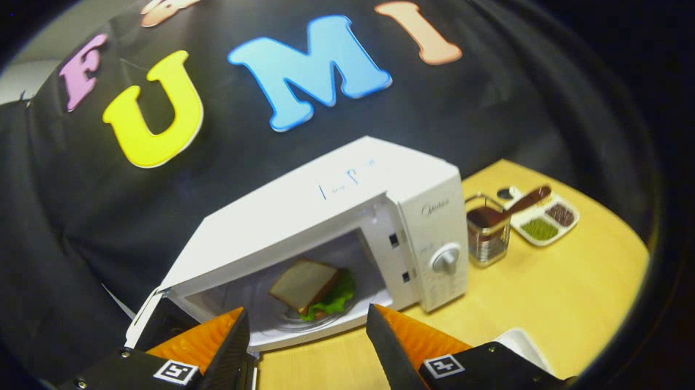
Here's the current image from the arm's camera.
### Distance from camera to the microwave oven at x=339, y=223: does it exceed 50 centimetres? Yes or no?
no

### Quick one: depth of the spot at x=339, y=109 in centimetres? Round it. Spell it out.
fifty-two centimetres

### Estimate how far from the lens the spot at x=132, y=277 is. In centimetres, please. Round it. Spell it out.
forty-four centimetres

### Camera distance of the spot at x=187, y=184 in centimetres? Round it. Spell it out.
forty-seven centimetres

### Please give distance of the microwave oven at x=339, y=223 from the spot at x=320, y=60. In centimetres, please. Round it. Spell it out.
forty-eight centimetres

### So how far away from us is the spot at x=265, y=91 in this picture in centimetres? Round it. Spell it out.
forty-seven centimetres

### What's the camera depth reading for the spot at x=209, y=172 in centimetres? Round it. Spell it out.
forty-eight centimetres

